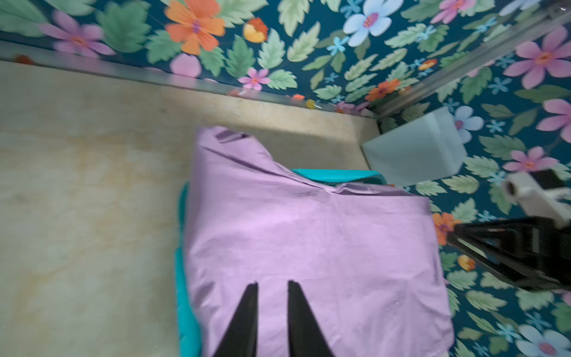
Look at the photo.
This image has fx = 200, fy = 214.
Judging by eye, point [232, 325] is 69 millimeters from the camera.
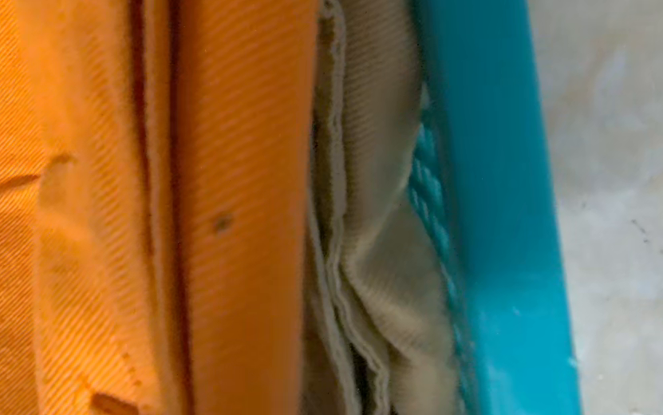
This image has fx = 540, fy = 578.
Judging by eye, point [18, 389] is 152 millimeters from the camera.
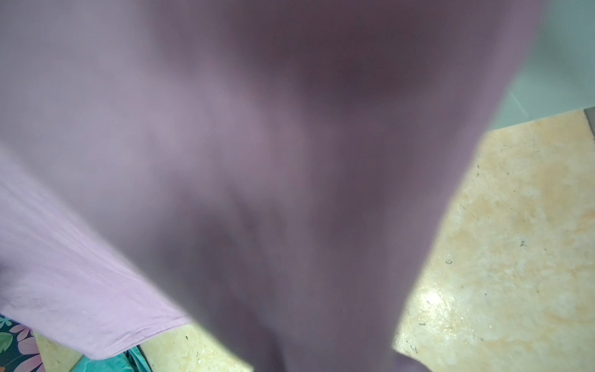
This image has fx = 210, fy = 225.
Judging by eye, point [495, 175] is 243 millimeters from the camera.
